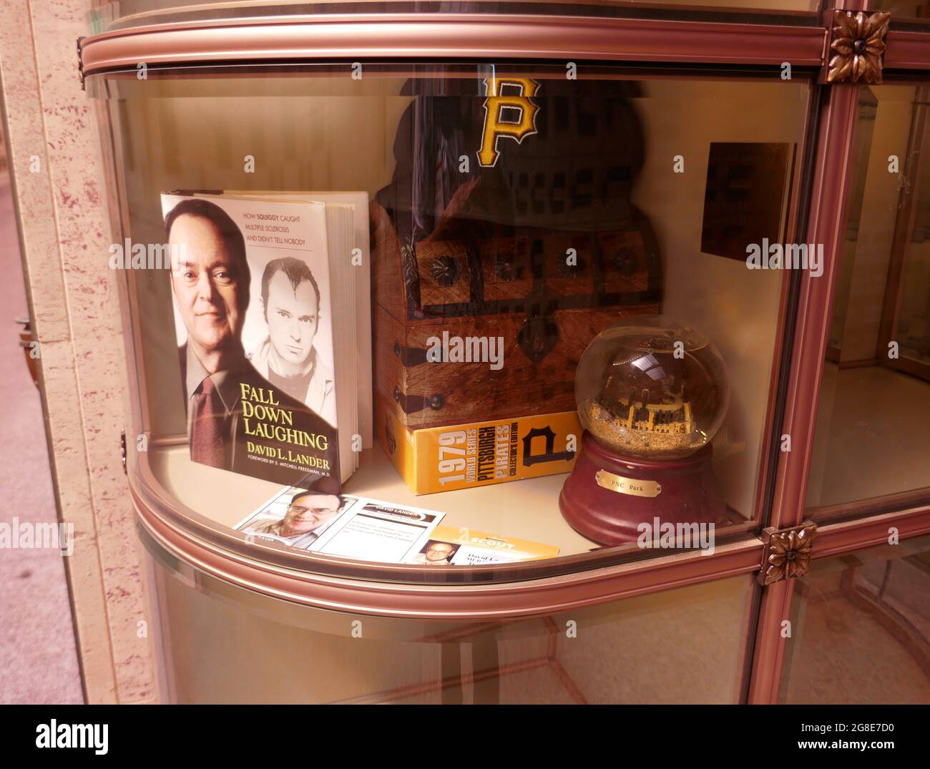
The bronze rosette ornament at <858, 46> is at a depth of 79.9 centimeters.
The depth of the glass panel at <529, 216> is 88.4 centimeters.
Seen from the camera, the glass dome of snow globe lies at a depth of 88.6 centimeters.
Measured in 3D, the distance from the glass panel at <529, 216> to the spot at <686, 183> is 12.6 centimeters.
